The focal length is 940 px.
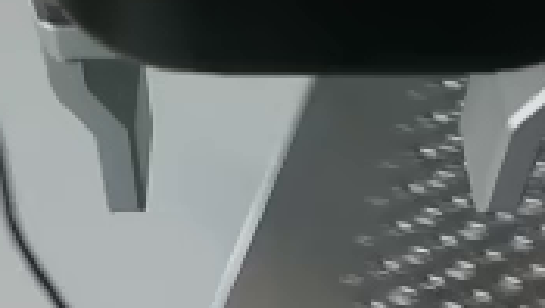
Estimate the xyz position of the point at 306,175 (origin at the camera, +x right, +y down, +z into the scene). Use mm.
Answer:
(16, 10, 435)

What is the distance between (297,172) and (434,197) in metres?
0.063

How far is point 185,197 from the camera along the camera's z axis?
1.439ft

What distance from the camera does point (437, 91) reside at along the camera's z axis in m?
0.459

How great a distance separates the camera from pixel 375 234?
0.422m

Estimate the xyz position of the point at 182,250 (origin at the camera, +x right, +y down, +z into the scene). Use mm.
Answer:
(-41, 44, 427)

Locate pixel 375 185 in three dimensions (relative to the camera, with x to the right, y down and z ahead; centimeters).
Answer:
(4.7, 1.4, 43.4)

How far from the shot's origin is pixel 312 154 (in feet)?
1.445

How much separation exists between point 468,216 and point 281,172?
0.086 m

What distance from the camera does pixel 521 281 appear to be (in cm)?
41.2

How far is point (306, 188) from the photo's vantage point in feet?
1.415

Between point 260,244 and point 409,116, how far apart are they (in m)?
0.098

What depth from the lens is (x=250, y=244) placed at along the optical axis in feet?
1.369

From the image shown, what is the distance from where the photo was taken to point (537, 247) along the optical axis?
0.421 metres

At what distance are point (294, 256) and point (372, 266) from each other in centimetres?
3.4

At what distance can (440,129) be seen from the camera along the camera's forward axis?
449mm

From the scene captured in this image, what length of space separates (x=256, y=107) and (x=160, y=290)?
0.104 m
